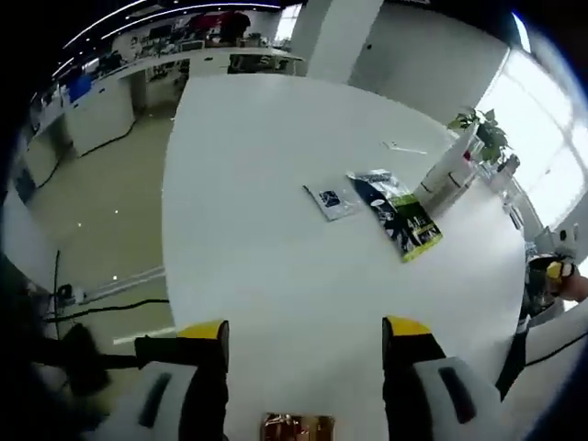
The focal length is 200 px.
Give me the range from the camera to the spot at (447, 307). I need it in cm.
Approximately 19.6 cm.
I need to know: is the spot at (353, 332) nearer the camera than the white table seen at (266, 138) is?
Yes.
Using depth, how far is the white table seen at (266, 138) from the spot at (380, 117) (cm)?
Approximately 47.6 cm.
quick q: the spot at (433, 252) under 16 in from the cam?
Yes.
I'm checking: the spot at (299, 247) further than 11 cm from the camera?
Yes.
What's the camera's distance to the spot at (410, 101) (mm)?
Approximately 1975 mm.
